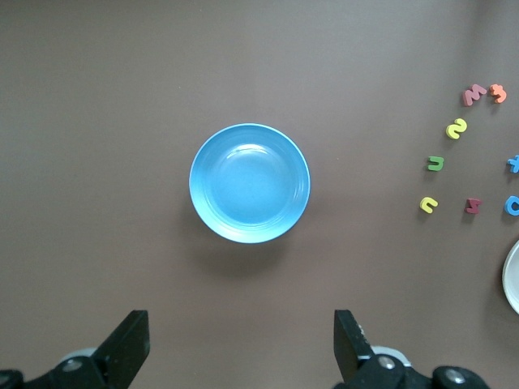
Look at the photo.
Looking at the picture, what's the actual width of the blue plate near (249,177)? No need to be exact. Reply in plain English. That'd be about 8 inches.
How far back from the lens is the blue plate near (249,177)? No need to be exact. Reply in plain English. 21 inches from the camera.
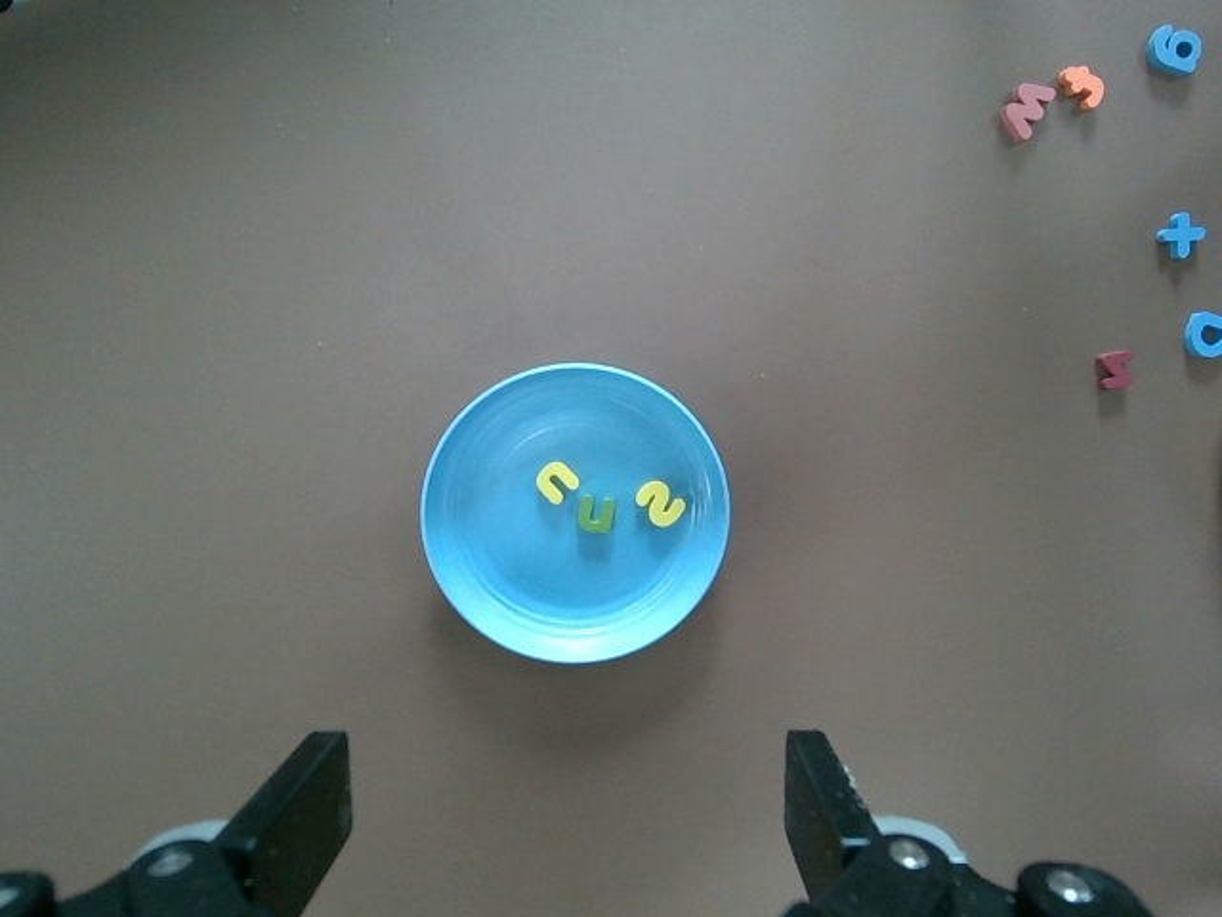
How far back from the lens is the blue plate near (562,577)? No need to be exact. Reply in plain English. 20 inches from the camera.
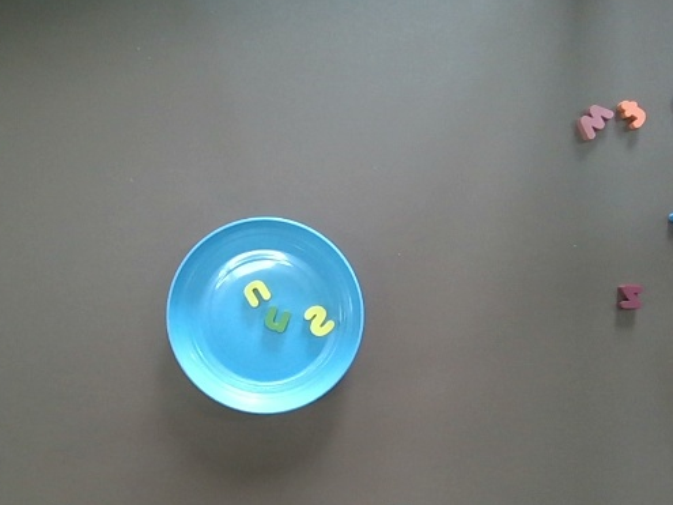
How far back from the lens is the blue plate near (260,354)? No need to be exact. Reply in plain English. 22 inches from the camera.
